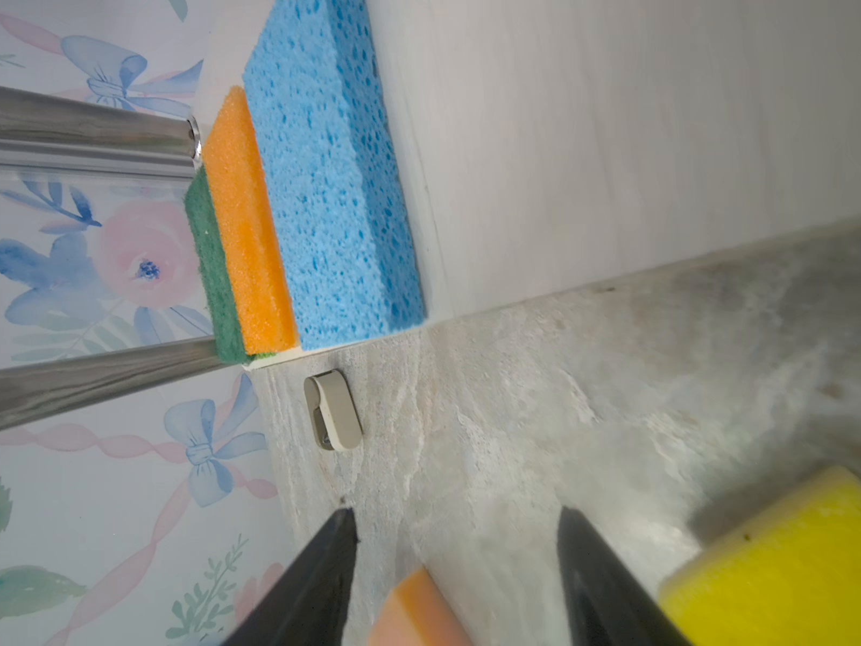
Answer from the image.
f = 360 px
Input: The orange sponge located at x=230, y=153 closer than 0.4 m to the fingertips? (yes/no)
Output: yes
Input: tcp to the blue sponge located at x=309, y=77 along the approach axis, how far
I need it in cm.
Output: 9 cm
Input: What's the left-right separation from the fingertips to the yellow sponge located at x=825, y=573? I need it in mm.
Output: 99 mm right
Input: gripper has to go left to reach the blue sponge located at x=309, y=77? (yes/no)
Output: yes
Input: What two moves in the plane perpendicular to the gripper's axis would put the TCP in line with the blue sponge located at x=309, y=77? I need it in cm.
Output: 5 cm left and 10 cm up
